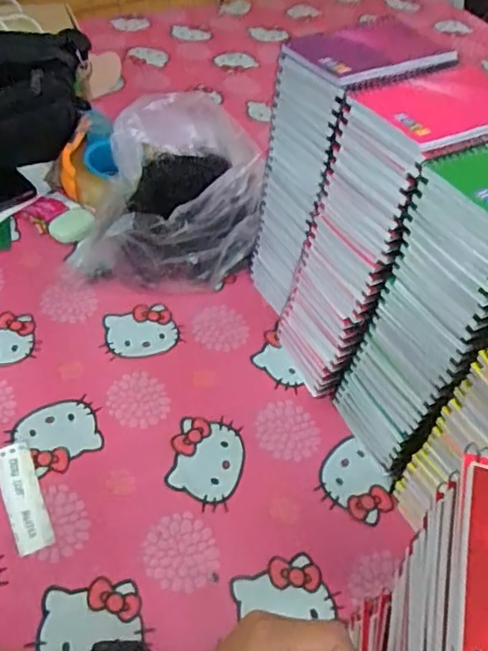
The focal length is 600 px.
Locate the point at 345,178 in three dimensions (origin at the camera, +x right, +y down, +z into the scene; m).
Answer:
(0.085, -0.124, 0.509)

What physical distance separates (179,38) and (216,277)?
2.345 ft

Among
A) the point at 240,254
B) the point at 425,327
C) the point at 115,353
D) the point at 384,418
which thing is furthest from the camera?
the point at 240,254

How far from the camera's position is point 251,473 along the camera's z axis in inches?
22.18

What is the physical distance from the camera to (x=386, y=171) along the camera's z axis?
46.4 centimetres

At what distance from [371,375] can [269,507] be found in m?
0.152

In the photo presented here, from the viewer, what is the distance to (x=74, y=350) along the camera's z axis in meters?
0.639

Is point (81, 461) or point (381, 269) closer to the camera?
point (381, 269)

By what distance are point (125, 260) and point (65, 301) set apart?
8.4 centimetres

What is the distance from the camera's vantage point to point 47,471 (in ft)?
1.781

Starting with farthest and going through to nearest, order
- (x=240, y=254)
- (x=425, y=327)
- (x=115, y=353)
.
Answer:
(x=240, y=254), (x=115, y=353), (x=425, y=327)

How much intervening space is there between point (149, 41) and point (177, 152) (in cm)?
53.0

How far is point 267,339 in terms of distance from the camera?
2.203 ft

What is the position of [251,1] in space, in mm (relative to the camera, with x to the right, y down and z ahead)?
(14, -708, 1325)

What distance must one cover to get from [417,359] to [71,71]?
60.6cm

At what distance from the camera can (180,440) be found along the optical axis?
573 millimetres

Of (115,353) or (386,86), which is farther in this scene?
(115,353)

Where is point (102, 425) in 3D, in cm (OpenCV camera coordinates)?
(-14.0, 9.9, 58.6)

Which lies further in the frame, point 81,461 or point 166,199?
point 166,199

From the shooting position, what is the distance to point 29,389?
1.964 feet

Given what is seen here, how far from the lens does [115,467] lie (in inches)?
21.84

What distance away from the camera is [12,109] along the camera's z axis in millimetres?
804

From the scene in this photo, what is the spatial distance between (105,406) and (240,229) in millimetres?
259
